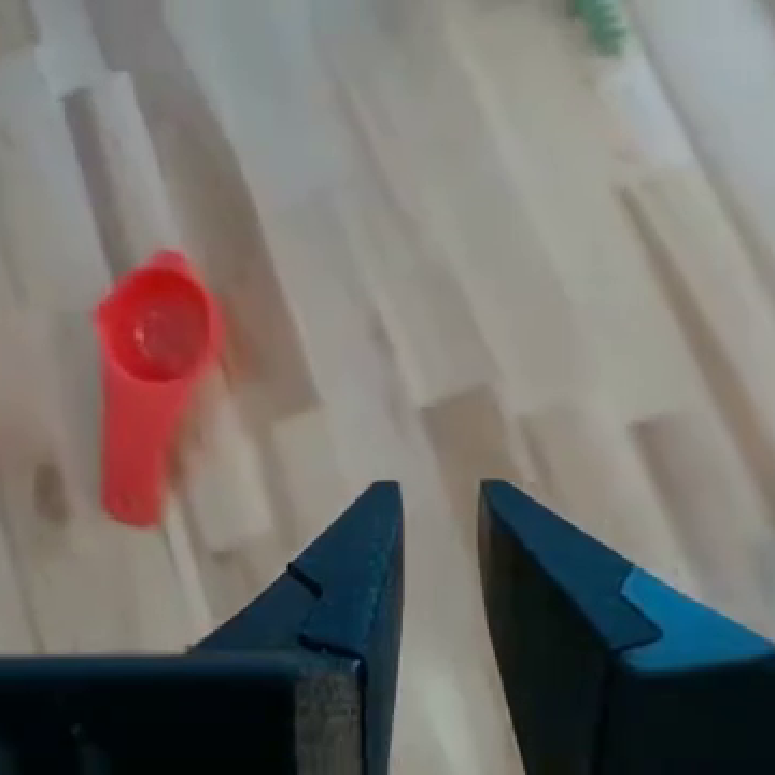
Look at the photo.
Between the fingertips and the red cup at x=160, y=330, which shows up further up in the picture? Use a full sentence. In the picture, the red cup at x=160, y=330 appears further up.
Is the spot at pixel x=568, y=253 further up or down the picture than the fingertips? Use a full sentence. In the picture, the spot at pixel x=568, y=253 appears further up.
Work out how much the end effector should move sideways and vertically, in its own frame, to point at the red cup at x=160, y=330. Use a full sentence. The sideways and vertical offset from the gripper's axis to the red cup at x=160, y=330 is 5.0 inches left and 1.7 inches down.
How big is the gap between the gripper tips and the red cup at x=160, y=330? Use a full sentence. From the fingertips, the distance to the red cup at x=160, y=330 comes to 11.4 inches.
